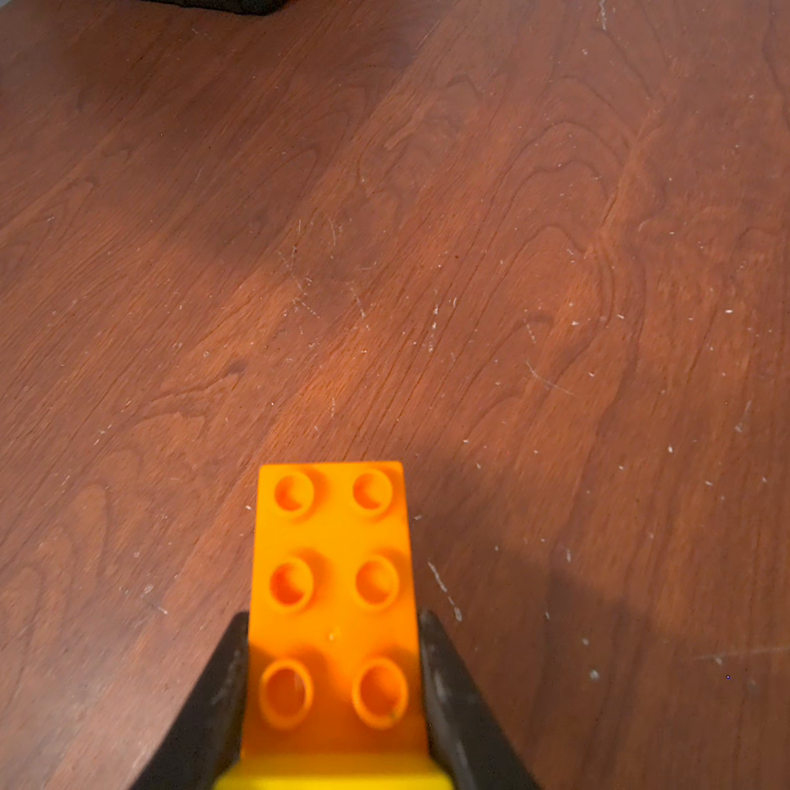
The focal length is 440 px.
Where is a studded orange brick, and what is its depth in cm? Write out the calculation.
Location: (332, 629)
Opposite edges: (251, 611), (414, 608)
Size in the image = √((414 - 251)² + (611 - 608)²) = 163 px
Actual size ≈ 3.1 cm
Distance from the camera = focal length · actual size / size in the image = 440 · 3.1 / 163 = 8.4 cm
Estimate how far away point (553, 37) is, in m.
0.271
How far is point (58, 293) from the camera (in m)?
0.237
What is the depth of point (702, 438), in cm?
14.8
